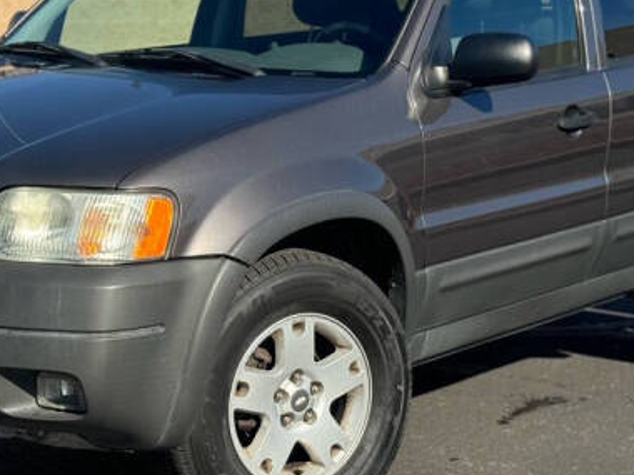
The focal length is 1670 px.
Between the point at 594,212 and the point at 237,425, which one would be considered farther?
the point at 594,212

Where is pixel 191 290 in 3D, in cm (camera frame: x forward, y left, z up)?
(440, 33, -14)

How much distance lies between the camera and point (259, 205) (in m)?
4.57

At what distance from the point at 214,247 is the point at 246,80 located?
0.86 meters

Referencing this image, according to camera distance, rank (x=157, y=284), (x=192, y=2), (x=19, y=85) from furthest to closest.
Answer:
(x=192, y=2)
(x=19, y=85)
(x=157, y=284)

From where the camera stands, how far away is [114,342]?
4.30 metres

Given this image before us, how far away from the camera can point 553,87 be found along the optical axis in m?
5.78

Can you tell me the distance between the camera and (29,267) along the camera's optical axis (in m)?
4.33

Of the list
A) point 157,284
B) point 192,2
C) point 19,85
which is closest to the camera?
point 157,284

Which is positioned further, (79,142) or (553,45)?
(553,45)

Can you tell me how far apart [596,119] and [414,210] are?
1079 mm

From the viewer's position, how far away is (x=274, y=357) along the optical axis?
478 centimetres

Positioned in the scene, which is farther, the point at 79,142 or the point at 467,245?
the point at 467,245

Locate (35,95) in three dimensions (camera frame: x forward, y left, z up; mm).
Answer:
(4988, 842, 425)

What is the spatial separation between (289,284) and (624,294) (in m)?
2.15

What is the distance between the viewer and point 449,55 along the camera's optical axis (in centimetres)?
539

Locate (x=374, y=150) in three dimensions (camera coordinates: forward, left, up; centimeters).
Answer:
(500, -17, 26)

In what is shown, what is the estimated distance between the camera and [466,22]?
5535 millimetres

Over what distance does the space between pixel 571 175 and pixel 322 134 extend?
1317 mm

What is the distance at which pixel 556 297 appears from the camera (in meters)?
5.97

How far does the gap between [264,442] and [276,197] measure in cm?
71

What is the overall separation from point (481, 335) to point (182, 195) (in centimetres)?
162

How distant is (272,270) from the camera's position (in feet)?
15.3
